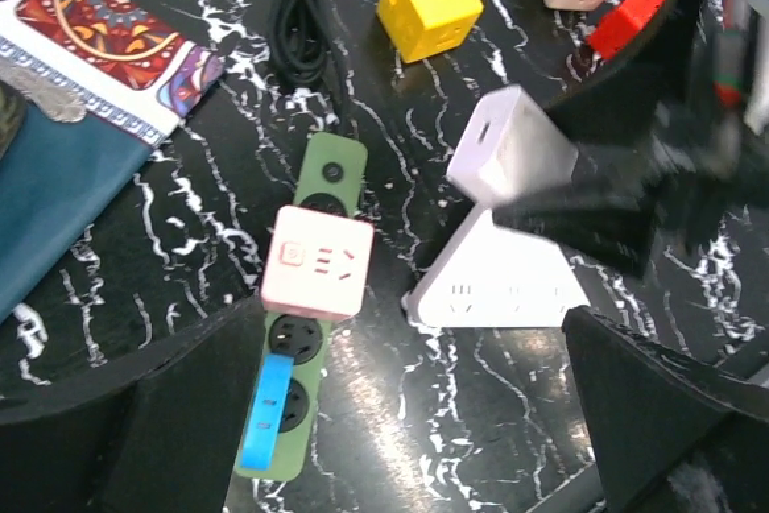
Operator: Along the line the hand is pointing, how far ahead of the fingertips does the green power strip at <330, 186> lie? A rough figure will do. Answer in a sentence.
Robot: Moving straight along its axis, the tool tip reaches the level of the green power strip at <330, 186> after 20 cm.
Operator: Please check if the fingers are aligned to the yellow block within 3 cm.
Robot: No
Operator: Could you work out how far sideways the hand has to go to line up with the green power strip at <330, 186>? A rough figure will do. Answer in a sentence.
Robot: The sideways correction needed to align the end effector with the green power strip at <330, 186> is 7 cm to the left.
Operator: the white triangular power strip at <496, 277> less than 10 cm from the end effector fingertips
Robot: No
Operator: Teleop check — nudging the hand 14 cm forward, would it still be short of the yellow block?
Robot: Yes
